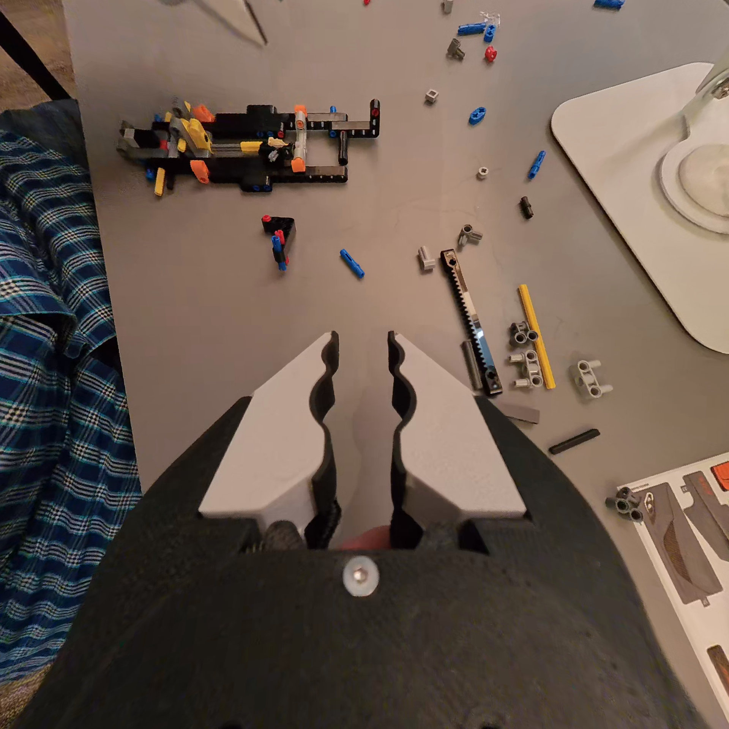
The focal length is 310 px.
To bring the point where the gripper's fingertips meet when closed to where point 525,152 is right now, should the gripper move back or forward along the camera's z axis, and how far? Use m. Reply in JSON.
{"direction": "forward", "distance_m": 0.087}

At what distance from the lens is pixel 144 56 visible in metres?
0.269

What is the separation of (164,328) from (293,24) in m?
0.303

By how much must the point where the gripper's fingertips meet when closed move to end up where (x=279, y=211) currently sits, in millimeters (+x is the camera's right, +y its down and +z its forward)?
(-64, -99, 75)

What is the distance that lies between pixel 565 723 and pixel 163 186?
1.035ft

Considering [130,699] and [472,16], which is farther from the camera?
[472,16]

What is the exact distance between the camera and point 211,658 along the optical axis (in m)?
0.041

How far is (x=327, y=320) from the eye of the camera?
206 millimetres

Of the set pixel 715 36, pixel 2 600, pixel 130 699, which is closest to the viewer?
pixel 130 699

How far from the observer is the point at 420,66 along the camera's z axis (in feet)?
0.867

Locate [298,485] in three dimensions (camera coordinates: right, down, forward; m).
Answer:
(-0.015, 0.027, 0.068)

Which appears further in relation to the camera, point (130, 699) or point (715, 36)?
point (715, 36)

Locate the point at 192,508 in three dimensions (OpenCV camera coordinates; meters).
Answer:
(-0.035, 0.030, 0.063)

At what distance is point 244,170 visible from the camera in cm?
22.7

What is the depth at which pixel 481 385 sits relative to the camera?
189 mm

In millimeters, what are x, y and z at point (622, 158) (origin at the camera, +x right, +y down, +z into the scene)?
(196, -156, 232)

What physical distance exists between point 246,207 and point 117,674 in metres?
0.253

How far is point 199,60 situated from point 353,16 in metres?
0.145

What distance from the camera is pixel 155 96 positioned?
25.7 centimetres

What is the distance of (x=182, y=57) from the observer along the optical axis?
10.57 inches

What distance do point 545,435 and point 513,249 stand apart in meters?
0.129

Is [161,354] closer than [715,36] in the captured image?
Yes

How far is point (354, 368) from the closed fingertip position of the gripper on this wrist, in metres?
0.048

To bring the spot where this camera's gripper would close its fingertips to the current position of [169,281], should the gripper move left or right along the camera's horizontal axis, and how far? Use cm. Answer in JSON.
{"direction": "left", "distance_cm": 13.7}

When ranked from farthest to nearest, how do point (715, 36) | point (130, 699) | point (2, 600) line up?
point (715, 36) > point (2, 600) > point (130, 699)

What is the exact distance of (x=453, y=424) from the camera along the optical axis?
0.276ft

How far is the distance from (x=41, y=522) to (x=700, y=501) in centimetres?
39.4
